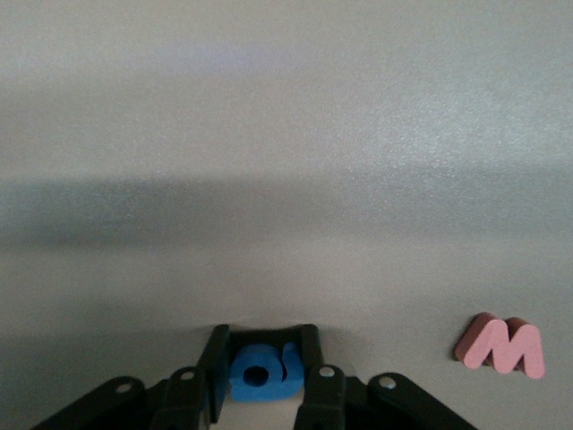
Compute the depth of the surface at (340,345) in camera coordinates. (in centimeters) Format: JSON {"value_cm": 15.7}
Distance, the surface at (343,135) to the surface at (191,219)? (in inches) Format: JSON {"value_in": 2.9}
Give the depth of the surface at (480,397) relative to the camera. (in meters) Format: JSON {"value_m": 0.159}
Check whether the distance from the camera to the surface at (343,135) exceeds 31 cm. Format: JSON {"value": false}
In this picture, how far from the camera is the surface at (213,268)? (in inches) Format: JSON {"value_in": 6.1}
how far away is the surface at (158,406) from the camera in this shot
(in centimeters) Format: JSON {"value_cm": 10.5}
